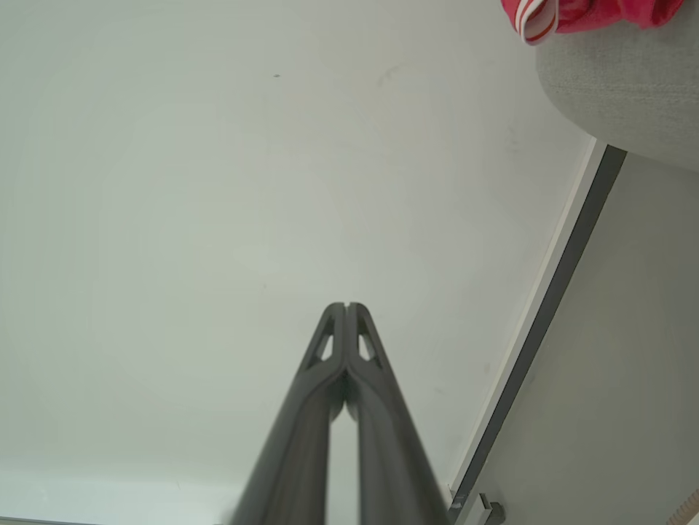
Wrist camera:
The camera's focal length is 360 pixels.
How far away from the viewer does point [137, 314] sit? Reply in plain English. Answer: Point [137, 314] sits 0.692 meters from the camera.
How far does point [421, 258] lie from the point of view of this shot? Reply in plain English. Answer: As far as I can tell, point [421, 258] is 0.670 meters from the camera.
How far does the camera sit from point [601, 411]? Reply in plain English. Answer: Point [601, 411] appears at a camera distance of 0.588 meters.
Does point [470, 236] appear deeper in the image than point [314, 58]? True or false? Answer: True
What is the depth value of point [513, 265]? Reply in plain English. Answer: Point [513, 265] sits 0.685 meters from the camera.
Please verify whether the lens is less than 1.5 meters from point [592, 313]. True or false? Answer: True
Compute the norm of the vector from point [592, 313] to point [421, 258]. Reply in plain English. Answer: The distance from point [592, 313] to point [421, 258] is 0.332 meters.
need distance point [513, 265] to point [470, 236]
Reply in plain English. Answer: The real-world distance between point [513, 265] and point [470, 236] is approximately 0.113 meters.
